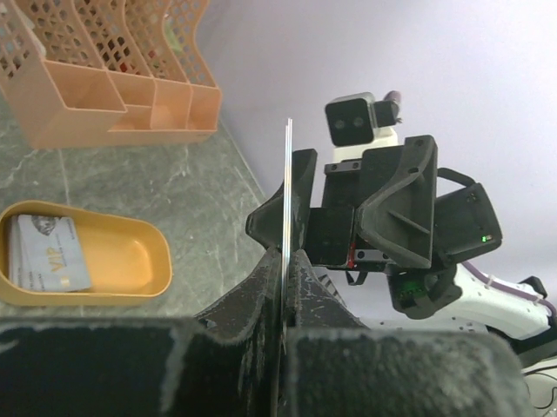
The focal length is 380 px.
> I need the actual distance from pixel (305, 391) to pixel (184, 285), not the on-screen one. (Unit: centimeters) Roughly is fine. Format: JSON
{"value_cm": 55}
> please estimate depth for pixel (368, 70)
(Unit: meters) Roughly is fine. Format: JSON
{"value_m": 0.73}
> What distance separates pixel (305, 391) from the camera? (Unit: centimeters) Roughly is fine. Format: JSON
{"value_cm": 3}
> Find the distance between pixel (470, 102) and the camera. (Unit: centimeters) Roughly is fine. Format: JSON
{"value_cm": 67}
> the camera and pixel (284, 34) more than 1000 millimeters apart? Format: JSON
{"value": false}
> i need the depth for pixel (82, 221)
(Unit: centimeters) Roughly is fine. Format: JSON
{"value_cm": 45}
